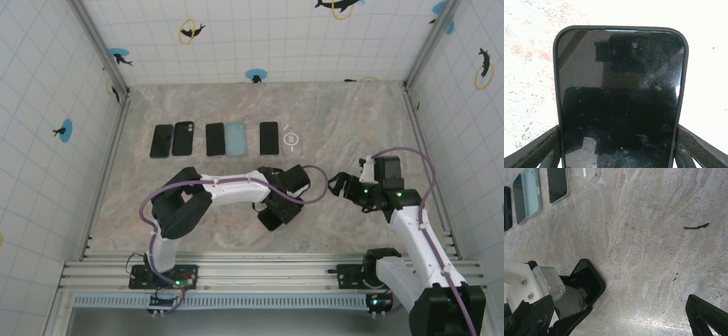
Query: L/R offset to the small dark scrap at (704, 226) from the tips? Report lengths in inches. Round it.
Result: right by 4
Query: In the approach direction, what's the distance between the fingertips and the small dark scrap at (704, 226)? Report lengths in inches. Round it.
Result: 3
